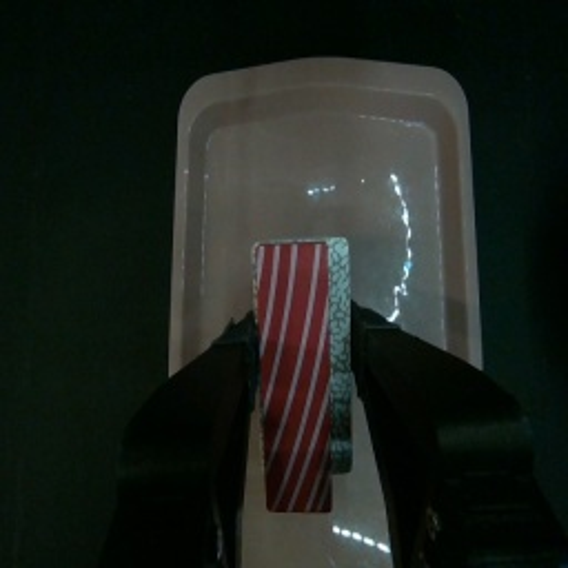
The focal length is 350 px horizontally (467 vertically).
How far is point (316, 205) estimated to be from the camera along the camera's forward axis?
0.190 meters

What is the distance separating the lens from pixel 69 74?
207mm

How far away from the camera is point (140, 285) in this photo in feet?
0.635

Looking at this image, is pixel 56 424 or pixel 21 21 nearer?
pixel 56 424

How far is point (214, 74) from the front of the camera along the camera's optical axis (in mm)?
192

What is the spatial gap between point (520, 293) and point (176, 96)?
0.686 feet

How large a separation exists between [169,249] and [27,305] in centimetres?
8.4

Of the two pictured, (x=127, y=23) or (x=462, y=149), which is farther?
(x=127, y=23)

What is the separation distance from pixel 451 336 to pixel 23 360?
232 millimetres

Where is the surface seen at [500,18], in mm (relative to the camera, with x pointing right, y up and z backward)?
(124, 114, -200)

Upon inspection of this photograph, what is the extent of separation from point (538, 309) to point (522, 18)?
0.126 meters

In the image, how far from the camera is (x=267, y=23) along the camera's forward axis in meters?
0.204

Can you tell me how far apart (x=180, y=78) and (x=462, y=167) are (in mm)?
162

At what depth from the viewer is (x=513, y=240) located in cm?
18.8

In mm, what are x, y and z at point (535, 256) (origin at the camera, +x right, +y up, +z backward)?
(135, 11, -187)

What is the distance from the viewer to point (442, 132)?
18.8 centimetres

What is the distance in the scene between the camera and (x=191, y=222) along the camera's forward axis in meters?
0.188

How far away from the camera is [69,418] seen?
0.614ft

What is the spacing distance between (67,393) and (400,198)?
0.651 ft

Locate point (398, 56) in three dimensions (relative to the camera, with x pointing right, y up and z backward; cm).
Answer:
(6.4, 9.7, -19.8)
